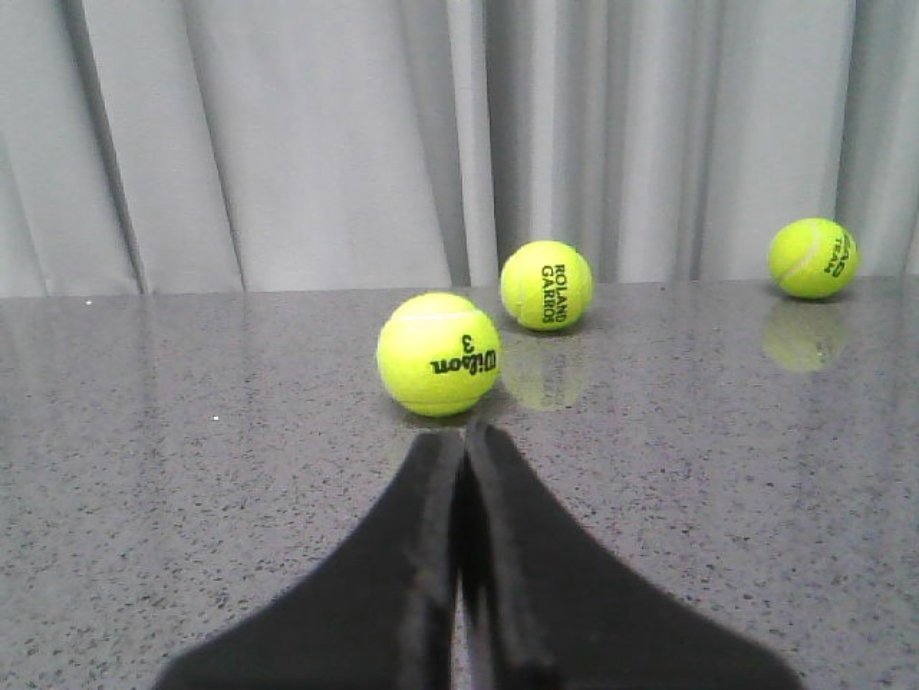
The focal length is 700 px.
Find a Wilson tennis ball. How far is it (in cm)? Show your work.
Pixel: (438, 345)
Opposite edges: (394, 398), (480, 312)
Apparent size = √((480 − 394)² + (398 − 312)²) = 122 px
True size ≈ 6.6 cm
Depth = focal length × true size ÷ apparent size = 700 × 6.6 ÷ 122 = 37.9 cm
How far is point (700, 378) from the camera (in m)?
0.435
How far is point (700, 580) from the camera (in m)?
0.258
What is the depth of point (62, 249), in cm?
65.7
